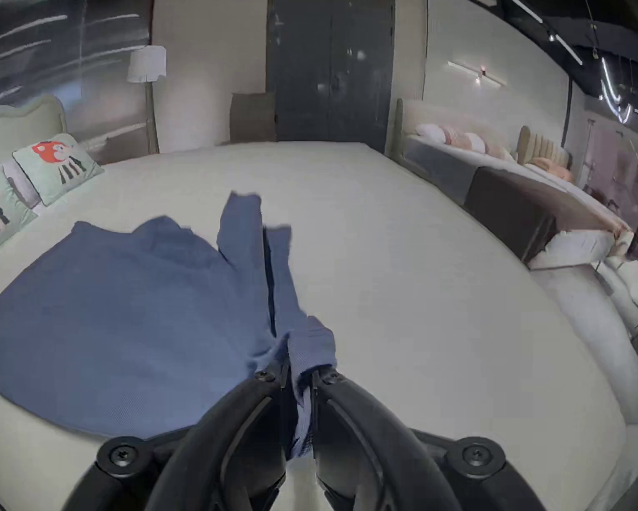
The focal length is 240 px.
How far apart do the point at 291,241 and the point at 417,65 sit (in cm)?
316.8

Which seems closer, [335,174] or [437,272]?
[437,272]

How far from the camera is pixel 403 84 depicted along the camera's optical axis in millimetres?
2268

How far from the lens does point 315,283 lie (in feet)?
0.869

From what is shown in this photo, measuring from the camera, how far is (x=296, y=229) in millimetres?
363

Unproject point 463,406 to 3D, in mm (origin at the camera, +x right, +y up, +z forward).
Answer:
(124, -126, 148)

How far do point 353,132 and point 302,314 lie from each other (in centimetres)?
286.7

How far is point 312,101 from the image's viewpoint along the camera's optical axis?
2324mm

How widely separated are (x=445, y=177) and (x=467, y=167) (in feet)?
0.979

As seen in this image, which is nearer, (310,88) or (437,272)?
(437,272)

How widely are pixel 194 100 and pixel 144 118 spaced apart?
0.599m

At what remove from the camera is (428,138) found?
7.229ft

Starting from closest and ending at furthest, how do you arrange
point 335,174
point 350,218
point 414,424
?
point 414,424 → point 350,218 → point 335,174

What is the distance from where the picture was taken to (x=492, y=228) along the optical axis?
1.253m

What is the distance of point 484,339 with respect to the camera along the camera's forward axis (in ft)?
0.671

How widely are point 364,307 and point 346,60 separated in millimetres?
2914

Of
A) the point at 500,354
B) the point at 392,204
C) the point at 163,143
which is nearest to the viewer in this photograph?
the point at 500,354

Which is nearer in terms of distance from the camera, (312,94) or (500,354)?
(500,354)

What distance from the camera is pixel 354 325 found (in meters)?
0.218

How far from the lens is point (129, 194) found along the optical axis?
0.521 metres

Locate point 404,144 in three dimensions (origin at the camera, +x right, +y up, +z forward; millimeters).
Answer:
(1006, 1290, 2464)

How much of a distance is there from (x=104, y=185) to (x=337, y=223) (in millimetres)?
908

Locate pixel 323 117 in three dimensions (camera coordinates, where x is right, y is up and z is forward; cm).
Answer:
(7.0, 159.5, 245.5)
